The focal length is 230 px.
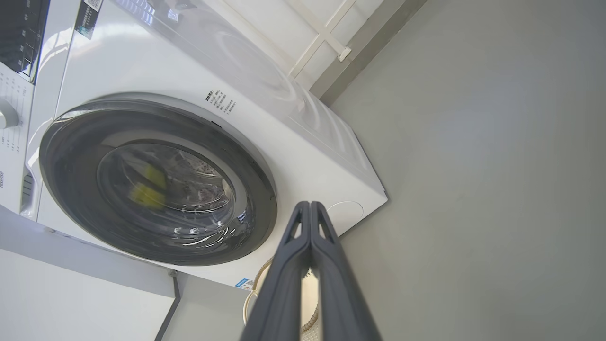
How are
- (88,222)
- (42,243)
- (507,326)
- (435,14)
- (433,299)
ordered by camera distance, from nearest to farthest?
(507,326) < (433,299) < (88,222) < (435,14) < (42,243)

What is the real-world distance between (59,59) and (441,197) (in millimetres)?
702

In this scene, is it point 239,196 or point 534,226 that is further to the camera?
point 239,196

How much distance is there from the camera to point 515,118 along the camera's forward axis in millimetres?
430

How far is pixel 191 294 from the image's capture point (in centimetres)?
135.1

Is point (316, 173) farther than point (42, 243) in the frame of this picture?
No

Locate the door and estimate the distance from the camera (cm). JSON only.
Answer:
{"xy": [71, 189], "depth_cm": 43.8}

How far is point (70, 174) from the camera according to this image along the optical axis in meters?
0.42

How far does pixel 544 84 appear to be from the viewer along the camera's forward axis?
1.356ft

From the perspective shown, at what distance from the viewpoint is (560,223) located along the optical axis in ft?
1.01

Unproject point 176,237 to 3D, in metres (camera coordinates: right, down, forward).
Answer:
(-0.316, 0.173, 0.585)

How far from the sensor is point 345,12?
0.97 m

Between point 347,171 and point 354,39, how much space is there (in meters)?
0.87

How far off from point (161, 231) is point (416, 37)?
3.495 ft

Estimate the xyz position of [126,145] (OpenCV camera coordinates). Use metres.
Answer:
(-0.316, -0.042, 0.414)

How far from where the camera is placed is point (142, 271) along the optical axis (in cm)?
150.3

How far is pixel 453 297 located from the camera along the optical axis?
37.2 cm

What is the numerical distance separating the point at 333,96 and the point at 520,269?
36.04 inches
